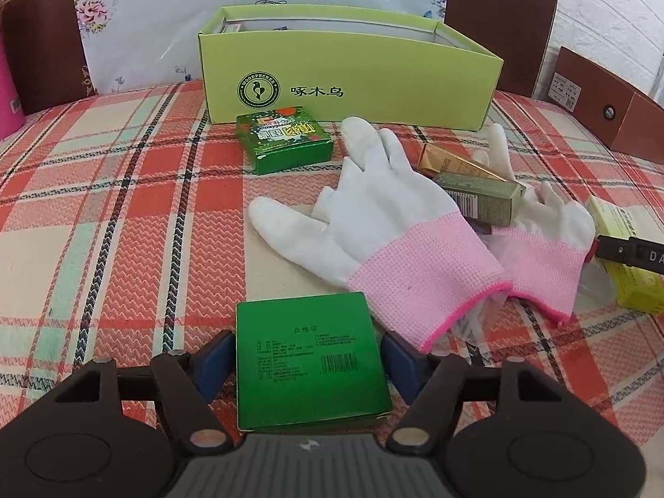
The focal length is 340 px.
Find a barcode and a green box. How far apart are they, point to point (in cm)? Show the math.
Barcode: pixel (332, 364), depth ~ 12.7 cm
Green box: pixel (309, 366), depth ~ 12.6 cm
Offset across the image ~ 0.9 cm
Depth offset = 12.7 - 12.6 = 0.1 cm
Straight-line distance = sqrt(offset across the image**2 + depth offset**2) = sqrt(0.9**2 + 0.1**2) = 0.9 cm
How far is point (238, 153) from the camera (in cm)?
25.8
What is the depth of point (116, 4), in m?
0.282
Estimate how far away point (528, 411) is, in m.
0.060
